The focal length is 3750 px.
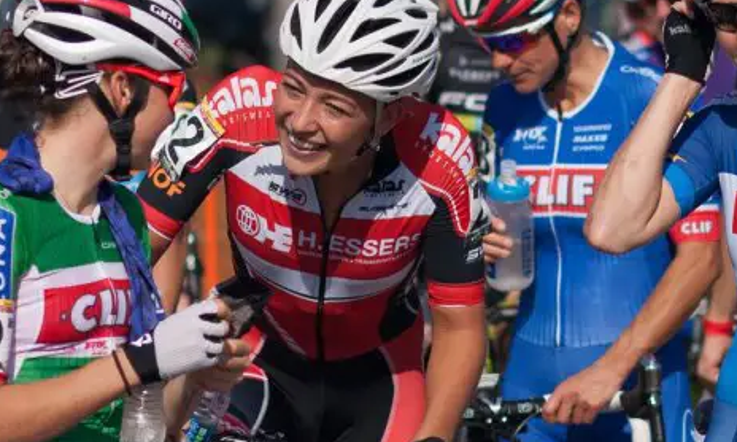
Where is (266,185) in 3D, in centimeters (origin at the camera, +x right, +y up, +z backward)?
(-29, 10, -1051)

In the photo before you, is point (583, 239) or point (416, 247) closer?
point (416, 247)

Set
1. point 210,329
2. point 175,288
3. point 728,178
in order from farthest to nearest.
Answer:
point 175,288
point 728,178
point 210,329

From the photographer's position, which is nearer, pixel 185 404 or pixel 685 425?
pixel 185 404

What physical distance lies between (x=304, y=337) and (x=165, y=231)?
0.72 meters

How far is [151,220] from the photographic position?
34.5 feet

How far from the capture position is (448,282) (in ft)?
33.8

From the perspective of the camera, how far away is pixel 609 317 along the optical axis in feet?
41.8

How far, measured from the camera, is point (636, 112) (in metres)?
12.7

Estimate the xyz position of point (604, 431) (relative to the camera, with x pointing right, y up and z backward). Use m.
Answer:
(0.79, -0.71, -12.56)

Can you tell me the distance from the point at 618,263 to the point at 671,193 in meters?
3.06

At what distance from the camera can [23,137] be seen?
8529 millimetres

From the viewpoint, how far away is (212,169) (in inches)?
417

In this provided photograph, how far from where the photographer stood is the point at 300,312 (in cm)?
1095

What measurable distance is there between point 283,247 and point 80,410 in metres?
2.87

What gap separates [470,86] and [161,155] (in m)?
5.92

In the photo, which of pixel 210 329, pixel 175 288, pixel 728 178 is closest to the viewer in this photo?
pixel 210 329

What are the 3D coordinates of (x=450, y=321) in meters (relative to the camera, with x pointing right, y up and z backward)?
(0.22, -0.28, -10.30)

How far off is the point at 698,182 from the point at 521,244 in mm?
3003

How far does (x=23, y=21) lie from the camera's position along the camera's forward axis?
339 inches

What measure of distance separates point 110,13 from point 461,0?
14.6ft

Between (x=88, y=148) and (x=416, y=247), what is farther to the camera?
(x=416, y=247)

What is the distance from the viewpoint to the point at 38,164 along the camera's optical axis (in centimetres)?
828
